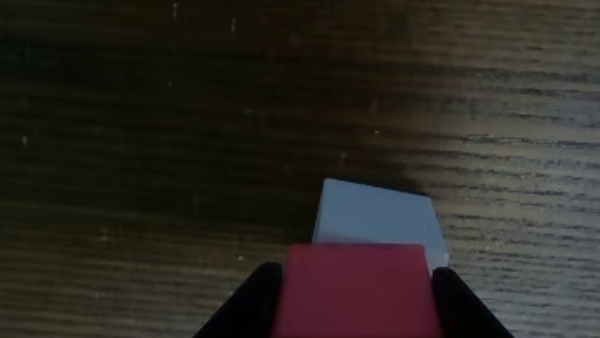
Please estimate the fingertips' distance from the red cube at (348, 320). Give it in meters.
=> roughly 0.019 meters
